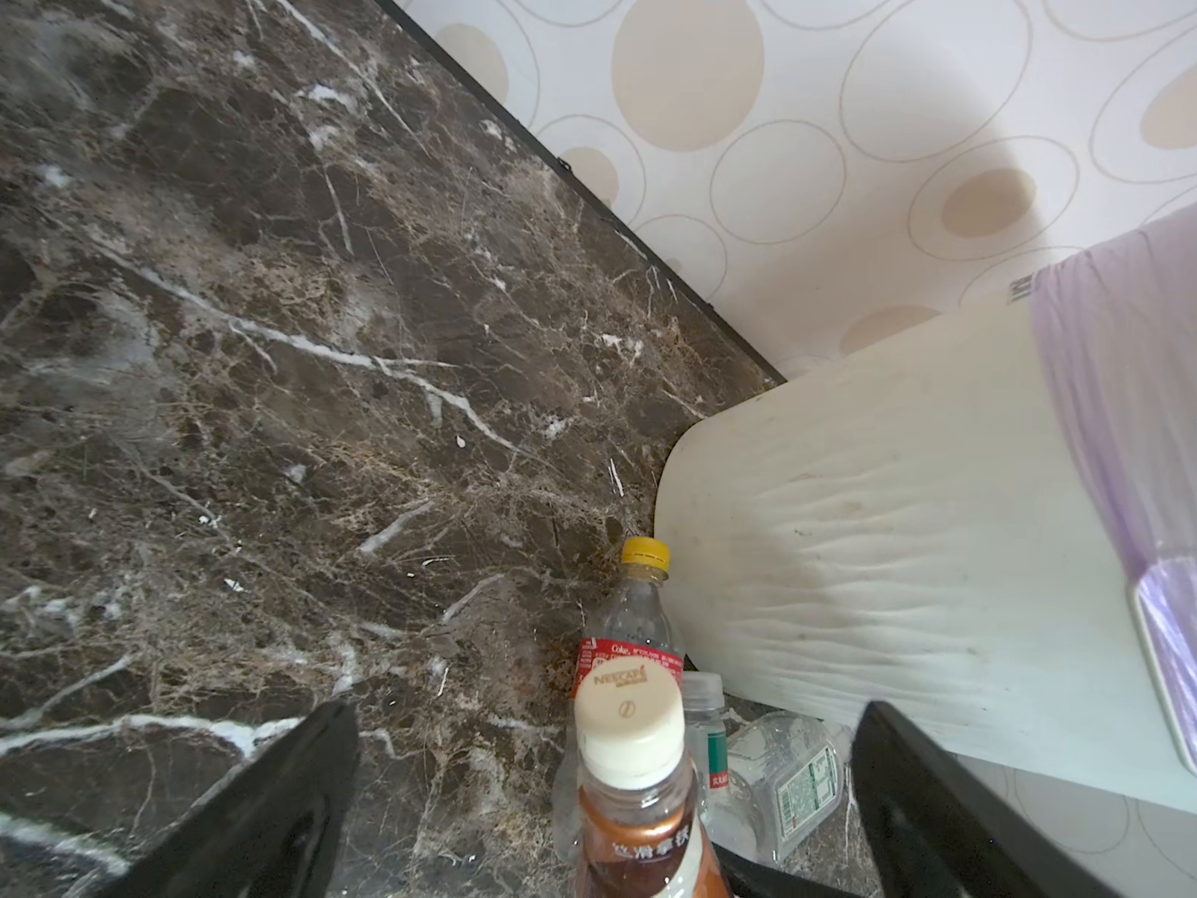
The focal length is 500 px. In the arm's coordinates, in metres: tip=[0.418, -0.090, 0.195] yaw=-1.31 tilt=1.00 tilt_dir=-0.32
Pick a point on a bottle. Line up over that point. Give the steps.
Bottle: pixel (645, 852)
Spot straight below the gripper: (334, 675)
Gap right in the image: about 0.052 m
Gap up in the image: about -0.039 m
Image right, in the arm's axes = (cos(yaw), sin(yaw)) = (cos(-1.31), sin(-1.31)) = (0.258, -0.966)
Image up, in the arm's axes = (-sin(yaw), cos(yaw)) = (0.966, 0.258)
Move = gap right * image right + gap up * image up = 0.052 * (0.258, -0.966) + (-0.039) * (0.966, 0.258) = (-0.024, -0.060) m
Target = tip + move = (0.418, -0.090) + (-0.024, -0.060) = (0.394, -0.150) m
Length of the move = sqrt((-0.024)^2 + (-0.060)^2) = 0.065 m
Lined up already (within 0.02 m)? 0.065 >= 0.02, so no
